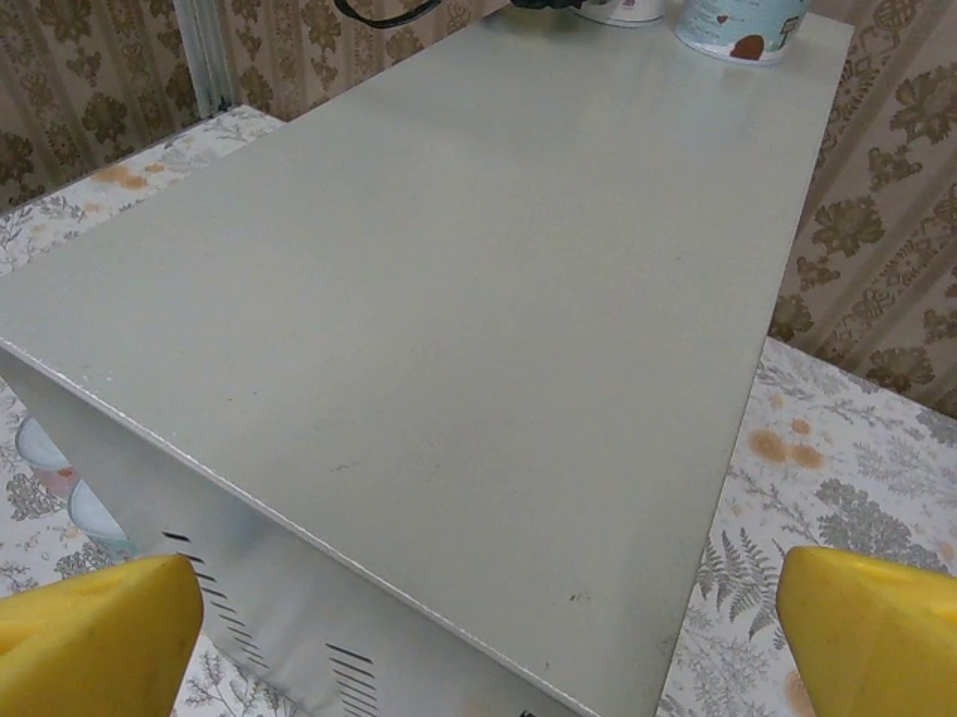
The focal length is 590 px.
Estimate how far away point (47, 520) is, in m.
0.47
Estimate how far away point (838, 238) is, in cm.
62.9
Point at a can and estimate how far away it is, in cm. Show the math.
Location: (736, 30)
Endpoints: (676, 32), (796, 32)
Size in pixels = 796 - 676 = 120 px
True size ~ 7.0 cm
Distance = focal length * true size / size in pixels = 590 * 7.0 / 120 = 34.4 cm
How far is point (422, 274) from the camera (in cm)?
19.5
